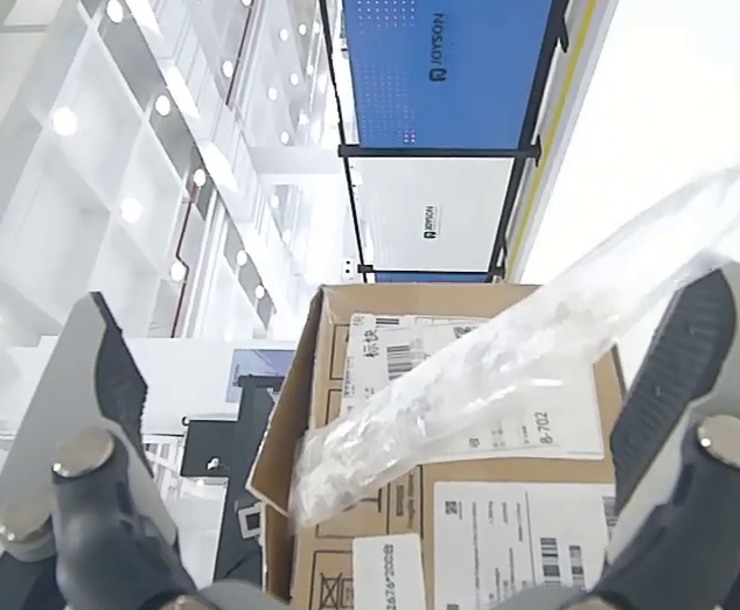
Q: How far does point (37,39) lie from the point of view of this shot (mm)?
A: 4030 millimetres
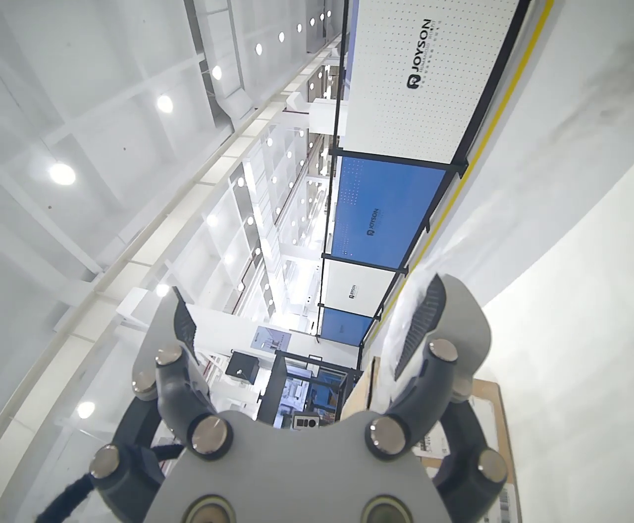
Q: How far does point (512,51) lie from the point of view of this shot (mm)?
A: 1398 millimetres
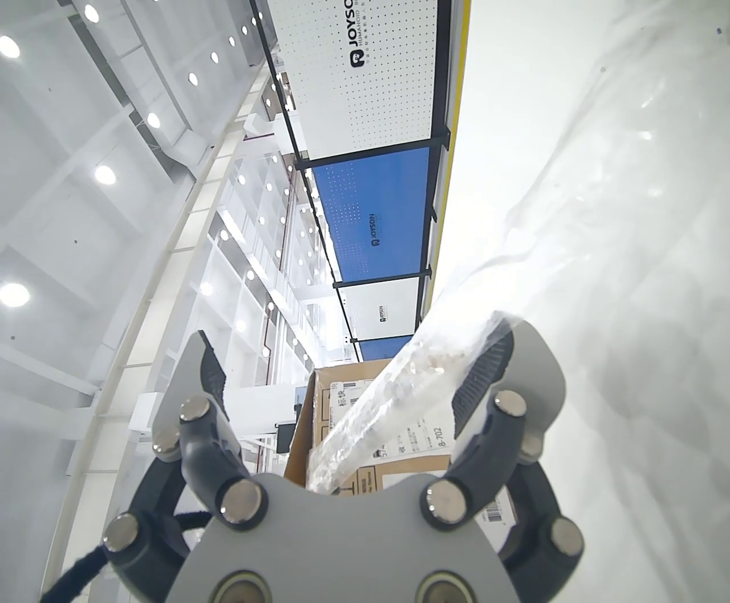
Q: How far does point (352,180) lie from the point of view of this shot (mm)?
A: 2016 millimetres
